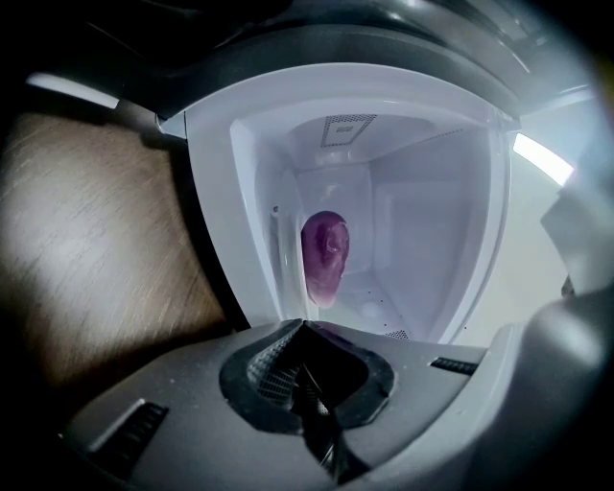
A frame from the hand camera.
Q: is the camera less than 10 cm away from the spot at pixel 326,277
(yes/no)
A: No.
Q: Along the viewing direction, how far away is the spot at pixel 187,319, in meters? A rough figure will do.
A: 0.07 m, roughly.
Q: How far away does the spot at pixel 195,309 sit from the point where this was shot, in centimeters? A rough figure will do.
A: 8 cm.
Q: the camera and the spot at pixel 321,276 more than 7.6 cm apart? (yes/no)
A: Yes.
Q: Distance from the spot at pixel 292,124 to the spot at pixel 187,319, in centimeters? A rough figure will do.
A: Roughly 14 cm in a straight line.
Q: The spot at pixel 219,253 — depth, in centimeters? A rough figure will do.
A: I'd estimate 8 cm.
